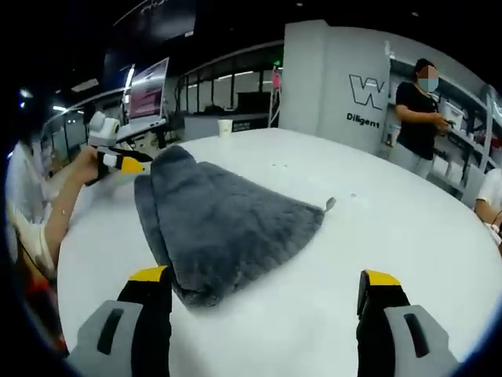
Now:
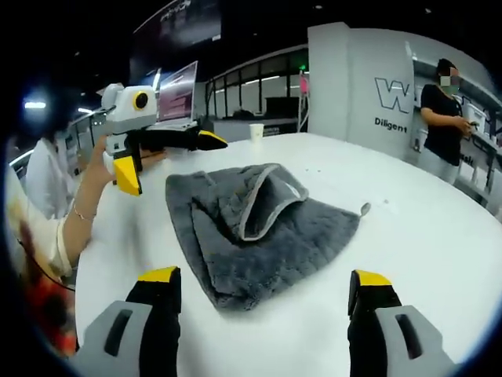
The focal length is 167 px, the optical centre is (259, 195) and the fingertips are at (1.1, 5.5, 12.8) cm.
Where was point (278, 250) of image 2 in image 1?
[239, 246]
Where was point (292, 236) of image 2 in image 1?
[254, 232]
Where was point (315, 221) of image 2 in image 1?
[278, 217]
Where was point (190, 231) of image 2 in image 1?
[157, 230]
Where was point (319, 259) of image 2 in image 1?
[281, 254]
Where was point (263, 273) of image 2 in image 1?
[225, 269]
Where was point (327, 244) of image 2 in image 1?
[290, 239]
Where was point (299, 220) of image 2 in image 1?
[262, 216]
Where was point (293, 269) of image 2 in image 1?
[254, 263]
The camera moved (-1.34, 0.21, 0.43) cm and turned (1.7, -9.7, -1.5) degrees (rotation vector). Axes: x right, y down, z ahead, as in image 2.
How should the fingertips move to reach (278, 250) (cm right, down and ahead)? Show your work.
Match in image 1: (239, 246)
Lens distortion: too large to triangulate
Estimated depth ≈ 16.0 cm
Right of the camera ≈ 1.9 cm
Down from the camera ≈ 5.6 cm
From the fingertips = (right, down, depth) - fingertips = (1.9, 5.6, 16.0) - (1.1, 5.5, 12.8) = (0.8, 0.1, 3.2) cm
Between the fingers? no
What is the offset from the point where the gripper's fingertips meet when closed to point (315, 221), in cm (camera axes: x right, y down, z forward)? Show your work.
Match in image 1: (278, 217)
Lens distortion: small
With the camera's turn undone = (278, 217) rotated by (-1.7, 9.7, 1.5) degrees = (307, 224)
Disparity in x = 307 - 315 = -8 px, too small to triangulate
Estimated depth ≈ 24.5 cm
Right of the camera ≈ 8.7 cm
Down from the camera ≈ 4.1 cm
From the fingertips = (right, down, depth) - fingertips = (8.7, 4.1, 24.5) - (1.1, 5.5, 12.8) = (7.6, -1.4, 11.7) cm
Between the fingers? no
